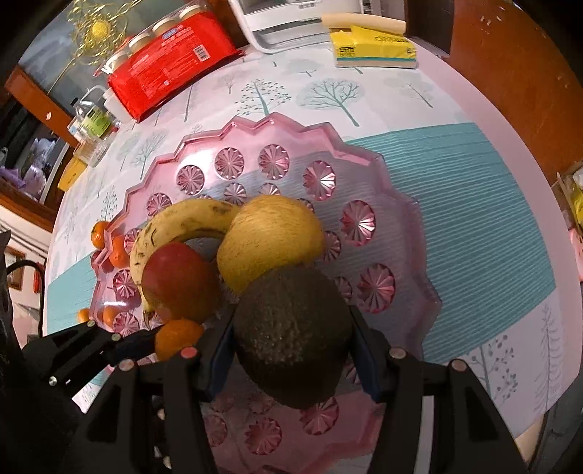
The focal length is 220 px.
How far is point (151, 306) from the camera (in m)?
0.150
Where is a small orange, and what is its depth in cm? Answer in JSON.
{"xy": [177, 334], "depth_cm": 11.7}
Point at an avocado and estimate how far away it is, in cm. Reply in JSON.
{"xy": [292, 321], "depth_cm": 8.1}
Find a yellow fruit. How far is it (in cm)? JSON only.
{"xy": [274, 231], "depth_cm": 11.1}
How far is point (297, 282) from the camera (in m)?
0.090
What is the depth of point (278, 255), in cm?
11.2
